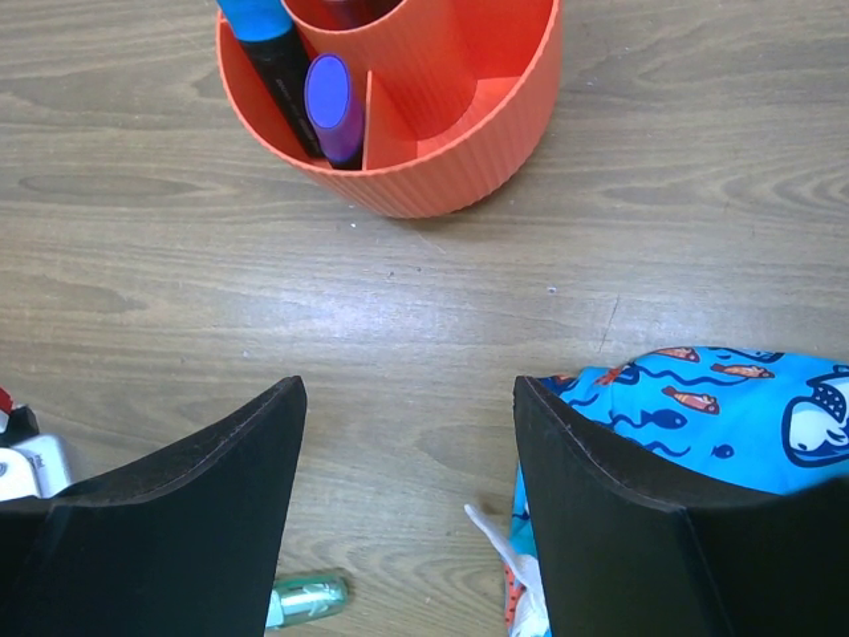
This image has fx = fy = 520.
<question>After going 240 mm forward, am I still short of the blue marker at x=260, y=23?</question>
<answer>No.</answer>
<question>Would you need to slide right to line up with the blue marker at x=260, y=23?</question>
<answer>No.</answer>
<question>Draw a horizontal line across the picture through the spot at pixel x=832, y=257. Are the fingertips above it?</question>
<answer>No.</answer>
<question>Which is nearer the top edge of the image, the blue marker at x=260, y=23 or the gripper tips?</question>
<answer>The blue marker at x=260, y=23.</answer>
